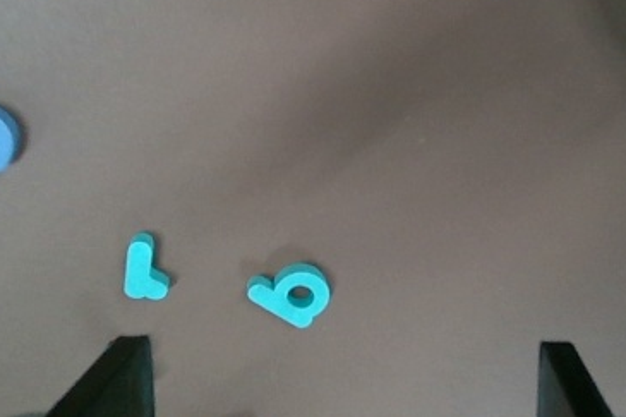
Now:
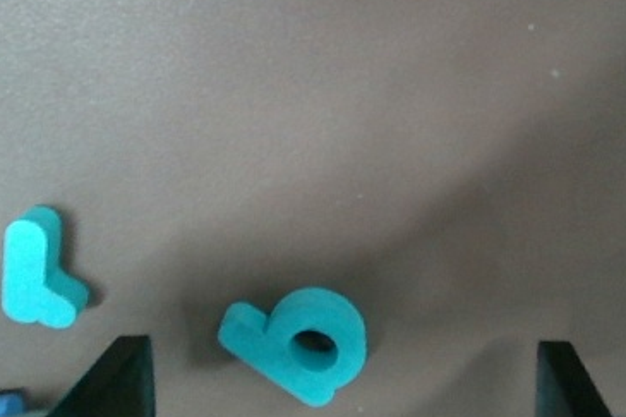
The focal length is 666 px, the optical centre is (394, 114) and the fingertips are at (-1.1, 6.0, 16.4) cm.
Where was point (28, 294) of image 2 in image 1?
[140, 282]
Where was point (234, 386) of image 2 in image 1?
[257, 320]
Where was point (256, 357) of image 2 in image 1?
[268, 303]
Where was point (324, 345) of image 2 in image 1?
[306, 294]
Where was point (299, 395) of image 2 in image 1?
[293, 322]
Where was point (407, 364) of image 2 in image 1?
[352, 300]
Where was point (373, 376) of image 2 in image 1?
[334, 308]
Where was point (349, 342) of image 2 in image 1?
[320, 290]
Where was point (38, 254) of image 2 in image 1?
[147, 259]
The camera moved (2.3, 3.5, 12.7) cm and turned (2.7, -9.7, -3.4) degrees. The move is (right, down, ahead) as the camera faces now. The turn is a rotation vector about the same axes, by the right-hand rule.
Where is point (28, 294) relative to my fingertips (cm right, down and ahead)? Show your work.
Match in image 1: (140, 282)
Lens distortion: small
Corrected for the turn = (140, 282) rotated by (-2.7, 9.7, 3.4) degrees = (250, 295)
Disparity in x = 250 - 28 = 222 px
Pixels from centre = 250 - 394 = -144 px
Depth = (focal length · move right - pixels from centre · move ahead) / disparity = (666 · 2.3 - (-144) · 12.7) / 222 = (1531.8 - (-1828.8)) / 222 = 3360.6 / 222 = 15.1 cm
Right of the camera = (x - centre x) · depth / focal length = (28 - 394) · 15.1 / 666 = -8.3 cm
Down from the camera = (y - centre y) · depth / focal length = (294 - 114) · 15.1 / 666 = 4.1 cm
From the fingertips = (right, down, depth) - fingertips = (-8.3, 4.1, 15.1) - (-1.1, 6.0, 16.4) = (-7.2, -1.9, -1.3) cm
Would the fingertips close on that exact spot? no
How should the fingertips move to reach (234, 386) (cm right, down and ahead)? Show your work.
Match in image 1: (257, 320)
Lens distortion: small
Corrected for the turn = (257, 320) rotated by (-2.7, 9.7, 3.4) degrees = (358, 345)
Disparity in x = 358 - 234 = 124 px
Pixels from centre = 358 - 394 = -36 px
Depth = (focal length · move right - pixels from centre · move ahead) / disparity = (666 · 2.3 - (-36) · 12.7) / 124 = (1531.8 - (-457.2)) / 124 = 1989 / 124 = 16.0 cm
Right of the camera = (x - centre x) · depth / focal length = (234 - 394) · 16.0 / 666 = -3.8 cm
Down from the camera = (y - centre y) · depth / focal length = (386 - 114) · 16.0 / 666 = 6.5 cm
From the fingertips = (right, down, depth) - fingertips = (-3.8, 6.5, 16.0) - (-1.1, 6.0, 16.4) = (-2.7, 0.5, -0.4) cm
Would the fingertips close on that exact spot? maybe
